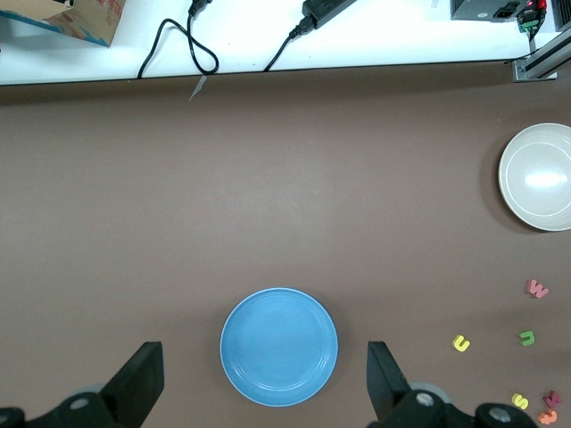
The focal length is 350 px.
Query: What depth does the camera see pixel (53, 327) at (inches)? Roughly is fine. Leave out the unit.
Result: 23
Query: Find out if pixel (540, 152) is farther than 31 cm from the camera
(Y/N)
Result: Y
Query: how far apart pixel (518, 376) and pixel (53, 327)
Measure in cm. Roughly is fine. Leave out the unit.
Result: 82
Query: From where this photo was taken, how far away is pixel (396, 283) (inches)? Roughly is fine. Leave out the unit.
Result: 24
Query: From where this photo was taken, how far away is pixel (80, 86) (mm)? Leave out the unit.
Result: 613
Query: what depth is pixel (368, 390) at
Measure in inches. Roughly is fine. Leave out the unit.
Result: 6
